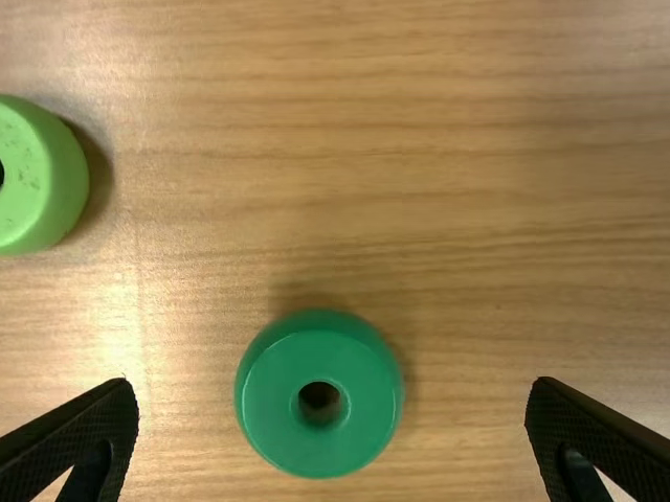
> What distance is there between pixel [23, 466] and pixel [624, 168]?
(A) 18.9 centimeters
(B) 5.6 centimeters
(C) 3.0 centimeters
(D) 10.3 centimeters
A
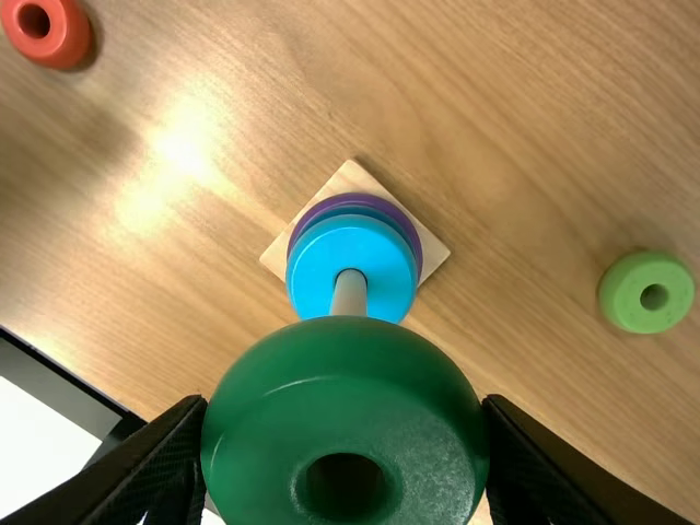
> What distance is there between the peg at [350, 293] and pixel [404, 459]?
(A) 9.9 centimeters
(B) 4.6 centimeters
A
